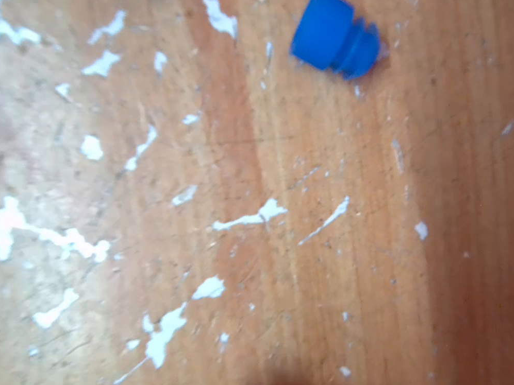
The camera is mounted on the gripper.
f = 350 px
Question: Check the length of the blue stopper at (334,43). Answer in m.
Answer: 0.022 meters

